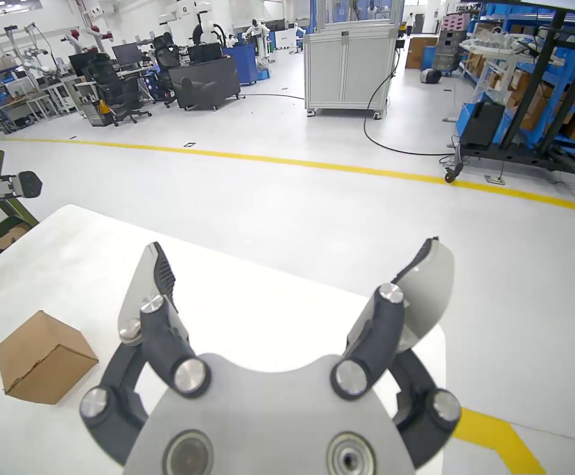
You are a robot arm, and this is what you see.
(1) the depth at the spot at column 493, row 66? Use centimeters.
Solution: 182.8
(2) If you measured straight from the spot at column 509, row 249 to the spot at column 355, row 168 with a ruler, what would you get? Use centimeters.
Solution: 111.5
(3) How far is the spot at column 439, row 368 from me, looking through this camera? Use centimeters.
Solution: 25.7
(4) Quick one: the spot at column 509, row 249 nearer the lens than the spot at column 355, row 168? Yes or no?
Solution: Yes
(5) i need the depth for the spot at column 132, row 405
Use centimeters.
Solution: 6.5
